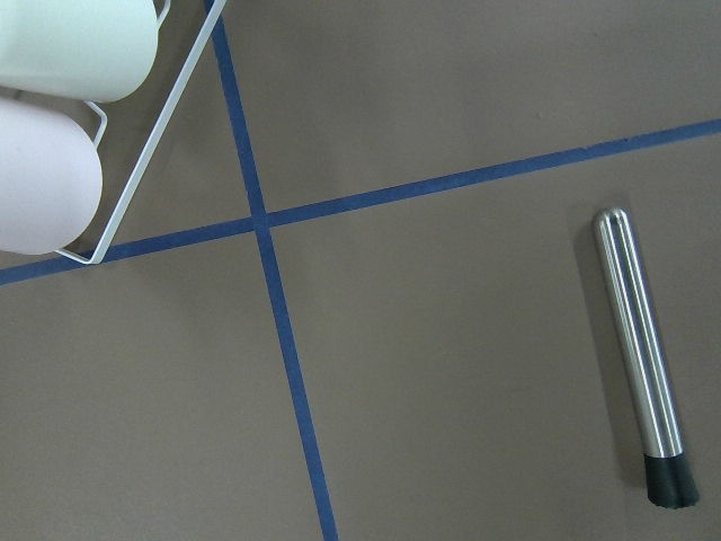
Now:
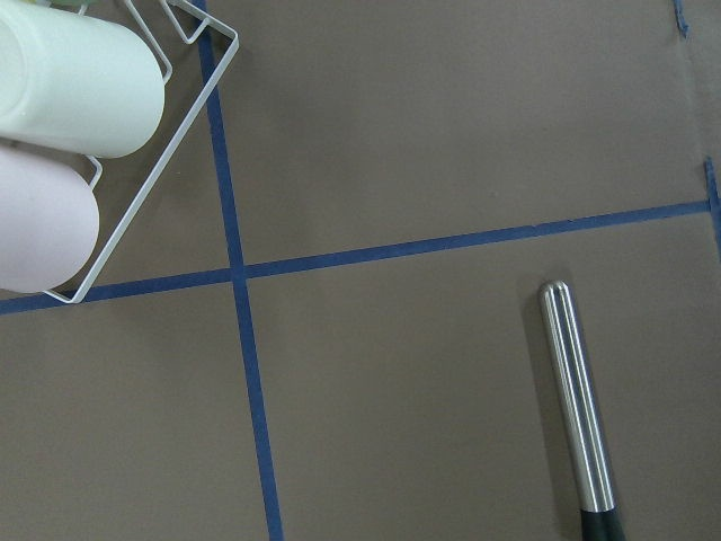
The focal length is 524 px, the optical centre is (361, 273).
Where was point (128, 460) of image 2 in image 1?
[165, 421]
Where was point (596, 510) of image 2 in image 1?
[662, 455]
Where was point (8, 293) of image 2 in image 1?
[26, 257]
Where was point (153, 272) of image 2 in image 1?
[172, 226]
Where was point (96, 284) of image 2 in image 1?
[114, 243]
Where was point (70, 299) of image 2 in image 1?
[88, 259]
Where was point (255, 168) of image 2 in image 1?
[270, 105]
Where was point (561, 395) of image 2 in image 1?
[621, 333]
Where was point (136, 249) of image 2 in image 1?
[152, 203]
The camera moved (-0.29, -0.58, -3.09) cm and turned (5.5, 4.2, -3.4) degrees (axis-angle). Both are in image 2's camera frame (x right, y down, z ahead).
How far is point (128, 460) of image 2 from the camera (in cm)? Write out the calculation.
In image 1: (165, 421)
Lens distortion: small
Corrected for the turn = (165, 421) rotated by (-5.5, -4.2, 3.4) degrees = (102, 469)
Parallax in x = 102 - 128 = -26 px
Pixels from centre = 102 - 361 = -259 px
Depth = (focal length · move right - pixels from centre · move ahead) / parallax = (524 · (-0.29) - (-259) · (-3.09)) / (-26) = (-151.96 - 800.31) / (-26) = -952.27 / (-26) = 36.6 cm
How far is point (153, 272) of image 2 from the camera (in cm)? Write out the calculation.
In image 1: (172, 226)
Lens distortion: small
Corrected for the turn = (172, 226) rotated by (-5.5, -4.2, 3.4) degrees = (130, 263)
Parallax in x = 130 - 153 = -23 px
Pixels from centre = 130 - 361 = -231 px
Depth = (focal length · move right - pixels from centre · move ahead) / parallax = (524 · (-0.29) - (-231) · (-3.09)) / (-23) = (-151.96 - 713.79) / (-23) = -865.75 / (-23) = 37.6 cm
